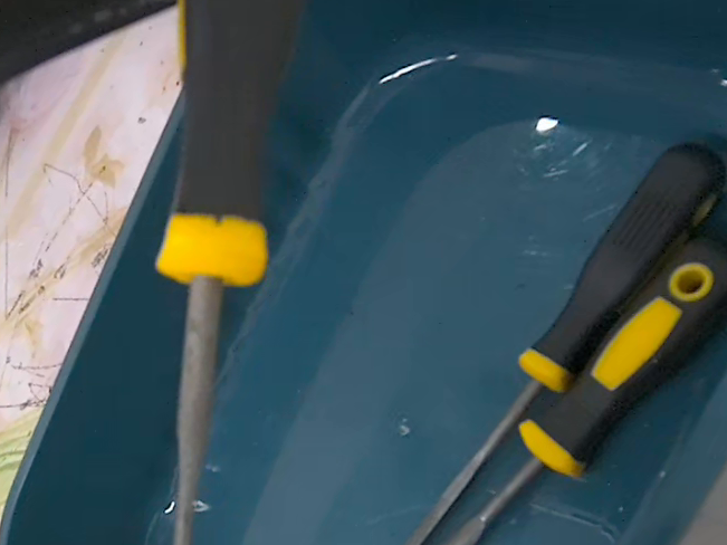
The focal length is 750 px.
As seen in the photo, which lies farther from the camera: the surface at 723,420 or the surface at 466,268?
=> surface at 466,268
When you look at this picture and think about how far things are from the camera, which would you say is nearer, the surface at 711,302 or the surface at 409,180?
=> surface at 711,302
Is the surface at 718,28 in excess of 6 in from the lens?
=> Yes
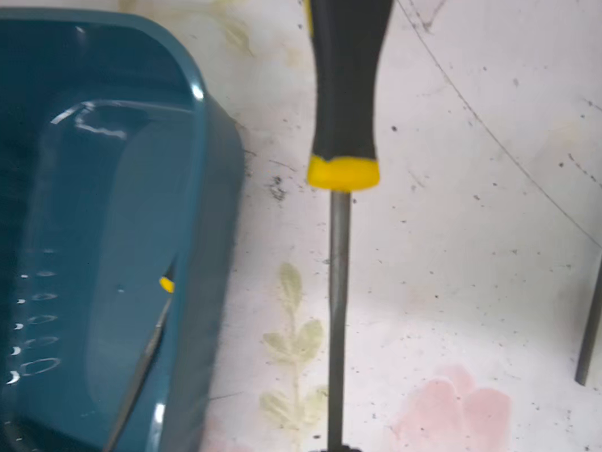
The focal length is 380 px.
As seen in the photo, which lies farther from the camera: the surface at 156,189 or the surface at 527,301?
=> surface at 156,189
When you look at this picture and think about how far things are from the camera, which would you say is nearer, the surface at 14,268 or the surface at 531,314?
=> surface at 531,314
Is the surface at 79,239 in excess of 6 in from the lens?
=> Yes
